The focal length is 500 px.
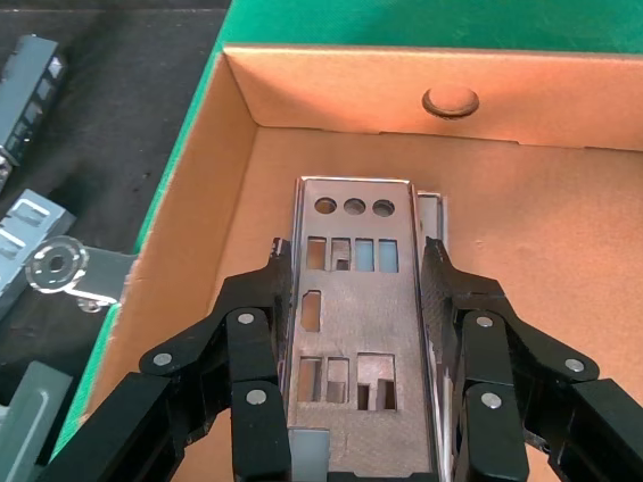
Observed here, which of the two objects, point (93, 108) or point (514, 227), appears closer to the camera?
point (514, 227)

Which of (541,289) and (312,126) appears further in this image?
(312,126)

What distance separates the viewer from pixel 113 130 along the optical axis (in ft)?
1.228

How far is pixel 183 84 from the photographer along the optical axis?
37.8cm

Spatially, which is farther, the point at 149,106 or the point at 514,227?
the point at 149,106

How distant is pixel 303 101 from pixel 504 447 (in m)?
0.192

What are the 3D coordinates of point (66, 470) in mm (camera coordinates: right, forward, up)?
(-42, 81, -38)

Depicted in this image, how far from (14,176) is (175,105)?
131 mm

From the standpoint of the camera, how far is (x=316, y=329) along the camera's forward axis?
0.157 m

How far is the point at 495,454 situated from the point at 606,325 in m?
0.140

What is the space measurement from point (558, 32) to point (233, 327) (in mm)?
225

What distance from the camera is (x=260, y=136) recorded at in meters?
0.263

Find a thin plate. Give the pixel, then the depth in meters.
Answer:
[355,313], 0.159 meters

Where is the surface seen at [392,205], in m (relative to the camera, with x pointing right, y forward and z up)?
(0.027, 0.188, 0.014)

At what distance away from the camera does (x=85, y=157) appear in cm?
36.8

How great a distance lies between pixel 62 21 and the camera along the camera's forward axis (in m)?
0.439

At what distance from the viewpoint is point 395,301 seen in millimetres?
161

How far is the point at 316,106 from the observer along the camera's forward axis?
0.243 meters
